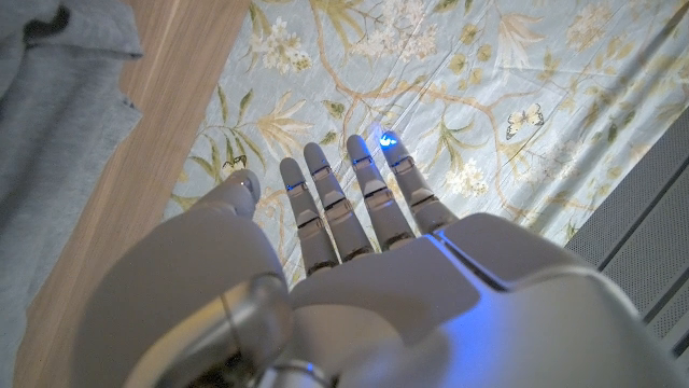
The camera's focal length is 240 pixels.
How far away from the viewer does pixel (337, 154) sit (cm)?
That's 46.0cm.
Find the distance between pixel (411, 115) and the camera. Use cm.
Roughly 45.8cm from the viewpoint.
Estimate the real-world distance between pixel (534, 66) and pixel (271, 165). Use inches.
Looks like 21.0in.
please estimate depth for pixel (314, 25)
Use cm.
About 40.2cm from the camera.
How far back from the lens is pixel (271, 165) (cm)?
Looks like 45.1cm.
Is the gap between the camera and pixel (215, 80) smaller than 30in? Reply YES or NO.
YES
